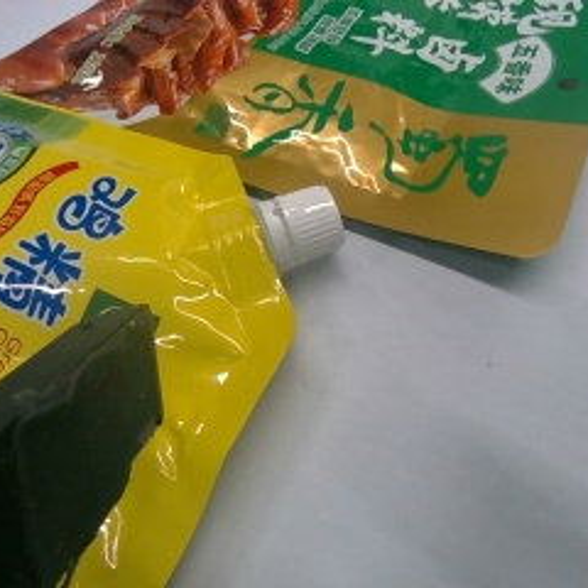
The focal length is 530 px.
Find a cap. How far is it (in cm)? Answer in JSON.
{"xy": [300, 214], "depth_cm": 15.2}
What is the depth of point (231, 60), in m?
0.206
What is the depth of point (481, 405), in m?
0.141
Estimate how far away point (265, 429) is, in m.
0.140
